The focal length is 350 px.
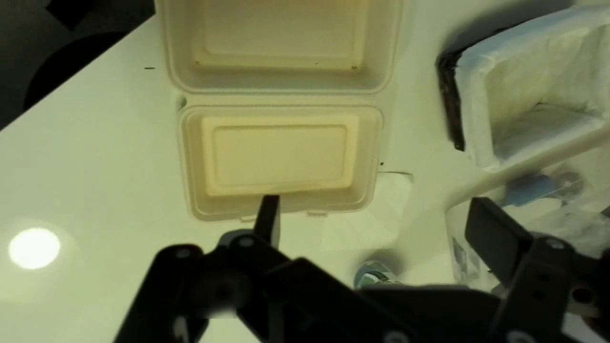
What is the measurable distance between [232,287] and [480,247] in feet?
0.340

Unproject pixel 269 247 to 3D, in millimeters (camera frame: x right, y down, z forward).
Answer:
(-12, 24, 113)

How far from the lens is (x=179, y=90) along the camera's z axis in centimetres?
33.7

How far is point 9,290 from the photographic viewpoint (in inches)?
16.30

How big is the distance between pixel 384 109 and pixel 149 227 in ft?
1.061

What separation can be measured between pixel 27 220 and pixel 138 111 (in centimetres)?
17.6

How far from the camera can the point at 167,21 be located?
1.024 feet

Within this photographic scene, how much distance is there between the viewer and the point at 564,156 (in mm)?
548

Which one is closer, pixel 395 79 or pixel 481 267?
pixel 395 79

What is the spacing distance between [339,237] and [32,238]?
36.9 centimetres

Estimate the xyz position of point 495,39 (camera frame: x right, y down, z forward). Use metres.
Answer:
(0.204, -0.145, 0.380)

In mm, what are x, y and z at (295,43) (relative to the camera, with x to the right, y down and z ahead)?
(-13, -143, 384)

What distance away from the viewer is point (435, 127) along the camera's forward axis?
18.42 inches

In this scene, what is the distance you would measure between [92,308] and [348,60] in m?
0.447

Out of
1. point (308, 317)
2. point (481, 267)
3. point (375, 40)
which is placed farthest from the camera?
point (481, 267)

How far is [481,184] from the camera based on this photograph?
1.729 ft

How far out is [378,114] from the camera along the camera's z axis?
0.398 meters

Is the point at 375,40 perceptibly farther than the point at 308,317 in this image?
Yes

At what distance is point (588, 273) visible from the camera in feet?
0.363

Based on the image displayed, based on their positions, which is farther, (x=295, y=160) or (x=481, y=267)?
(x=481, y=267)

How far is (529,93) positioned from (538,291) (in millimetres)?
472

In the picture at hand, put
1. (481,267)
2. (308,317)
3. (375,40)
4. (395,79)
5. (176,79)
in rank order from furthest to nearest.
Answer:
(481,267)
(395,79)
(375,40)
(176,79)
(308,317)

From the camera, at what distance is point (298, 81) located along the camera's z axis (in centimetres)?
37.9
